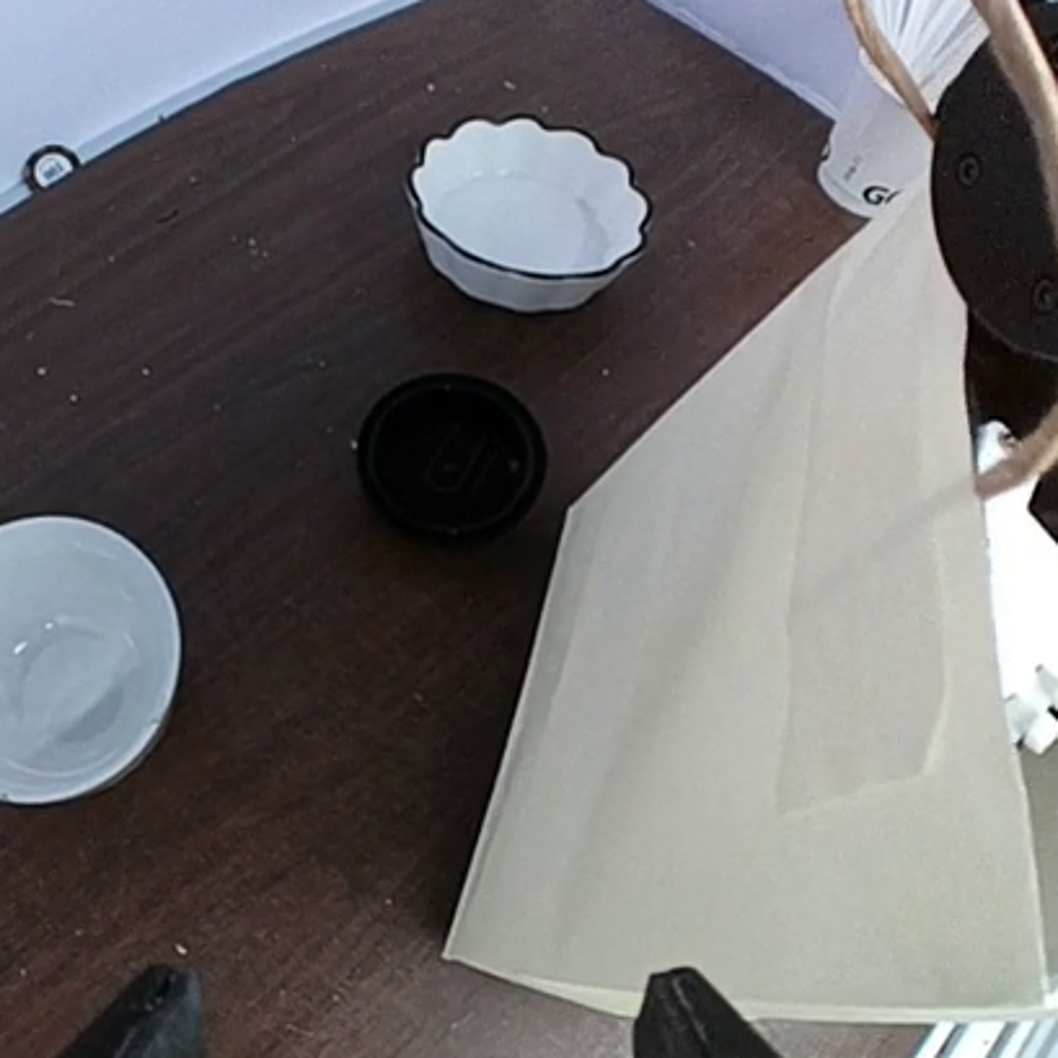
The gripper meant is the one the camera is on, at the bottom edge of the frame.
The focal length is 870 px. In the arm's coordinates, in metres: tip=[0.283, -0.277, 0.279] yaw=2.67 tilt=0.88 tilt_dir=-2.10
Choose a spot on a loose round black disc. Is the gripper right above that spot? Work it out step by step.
Loose round black disc: at (451, 453)
Where the gripper would land: (375, 976)
Gap right in the picture ≈ 0.030 m
Gap up in the picture ≈ 0.241 m
Picture right, in the arm's axes = (cos(yaw), sin(yaw)) = (cos(2.67), sin(2.67)) = (-0.891, 0.454)
Picture up, in the arm's axes = (-sin(yaw), cos(yaw)) = (-0.454, -0.891)
Move = gap right · picture right + gap up · picture up = 0.030 · (-0.891, 0.454) + 0.241 · (-0.454, -0.891) = (-0.136, -0.201) m
New position = tip + move = (0.283, -0.277) + (-0.136, -0.201) = (0.147, -0.478) m
Distance to move = √((-0.136)² + (-0.201)²) = 0.243 m
Lined up (within 0.02 m)? 0.243 ≥ 0.02, so no
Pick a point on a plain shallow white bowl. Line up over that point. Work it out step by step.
Plain shallow white bowl: at (42, 655)
Where the gripper would land: (375, 976)
Gap right in the picture ≈ -0.149 m
Gap up in the picture ≈ 0.125 m
Picture right, in the arm's axes = (cos(yaw), sin(yaw)) = (cos(2.67), sin(2.67)) = (-0.891, 0.454)
Picture up, in the arm's axes = (-sin(yaw), cos(yaw)) = (-0.454, -0.891)
Move = gap right · picture right + gap up · picture up = -0.149 · (-0.891, 0.454) + 0.125 · (-0.454, -0.891) = (0.076, -0.179) m
New position = tip + move = (0.283, -0.277) + (0.076, -0.179) = (0.359, -0.456) m
Distance to move = √(0.076² + (-0.179)²) = 0.194 m
Lined up before the move (within 0.02 m)? 0.194 ≥ 0.02, so no
